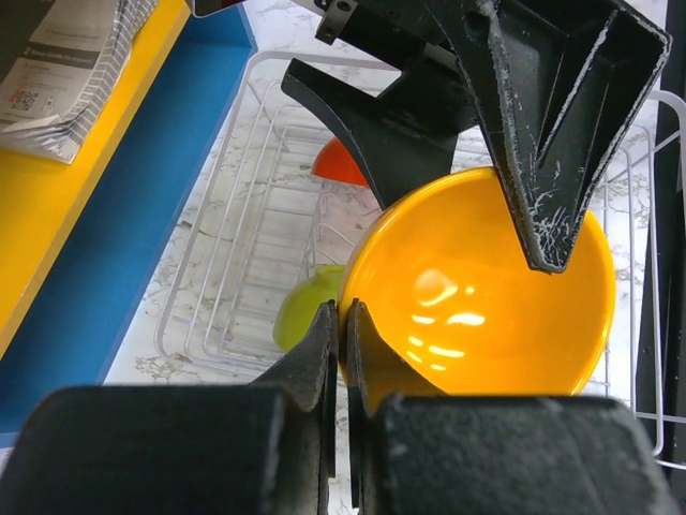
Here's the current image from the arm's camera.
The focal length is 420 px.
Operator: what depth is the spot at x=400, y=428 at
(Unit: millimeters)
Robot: approximately 33 millimeters
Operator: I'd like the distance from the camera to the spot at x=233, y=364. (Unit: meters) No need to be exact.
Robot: approximately 0.43 meters
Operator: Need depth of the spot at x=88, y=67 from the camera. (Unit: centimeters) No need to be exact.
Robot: approximately 37 centimeters
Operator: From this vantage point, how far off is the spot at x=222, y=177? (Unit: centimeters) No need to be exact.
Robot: approximately 50 centimeters
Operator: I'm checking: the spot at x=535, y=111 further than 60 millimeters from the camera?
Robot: yep
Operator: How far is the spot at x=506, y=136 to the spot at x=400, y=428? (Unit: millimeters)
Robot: approximately 116 millimeters
